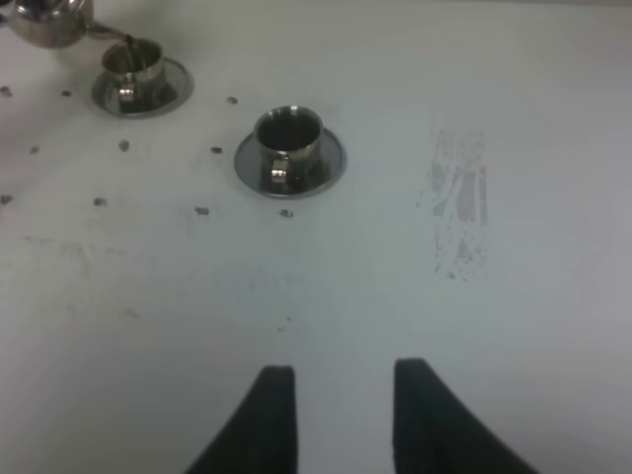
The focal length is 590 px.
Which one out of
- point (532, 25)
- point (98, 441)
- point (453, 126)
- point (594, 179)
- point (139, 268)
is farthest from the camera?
point (532, 25)

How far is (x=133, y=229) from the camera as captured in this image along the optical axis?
48.3 centimetres

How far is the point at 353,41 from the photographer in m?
0.647

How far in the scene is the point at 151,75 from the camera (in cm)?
56.4

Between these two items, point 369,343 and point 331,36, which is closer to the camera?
point 369,343

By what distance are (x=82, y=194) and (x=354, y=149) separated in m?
0.238

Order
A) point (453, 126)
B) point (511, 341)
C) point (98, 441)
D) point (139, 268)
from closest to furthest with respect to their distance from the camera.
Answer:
point (98, 441)
point (511, 341)
point (139, 268)
point (453, 126)

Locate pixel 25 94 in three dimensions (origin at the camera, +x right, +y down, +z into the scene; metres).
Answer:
(-0.291, -0.148, 0.606)

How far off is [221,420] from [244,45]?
0.425 metres

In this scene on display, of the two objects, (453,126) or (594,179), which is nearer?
(594,179)

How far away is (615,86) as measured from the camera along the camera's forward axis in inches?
22.75

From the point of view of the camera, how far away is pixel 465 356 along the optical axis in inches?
15.66

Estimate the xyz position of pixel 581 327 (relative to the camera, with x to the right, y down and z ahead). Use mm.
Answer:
(182, 59, 409)

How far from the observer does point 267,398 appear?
0.326 feet

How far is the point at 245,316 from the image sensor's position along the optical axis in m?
0.424

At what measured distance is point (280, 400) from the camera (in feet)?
0.325

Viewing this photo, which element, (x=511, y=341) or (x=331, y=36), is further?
(x=331, y=36)

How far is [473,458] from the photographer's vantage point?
8.1 centimetres

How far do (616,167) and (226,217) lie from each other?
33.0cm

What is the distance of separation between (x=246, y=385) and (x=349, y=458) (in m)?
0.081

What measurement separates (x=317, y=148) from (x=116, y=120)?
0.212m

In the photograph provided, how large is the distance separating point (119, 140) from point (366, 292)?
0.923ft

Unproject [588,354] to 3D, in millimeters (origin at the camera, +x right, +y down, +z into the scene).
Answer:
(181, 74, 396)
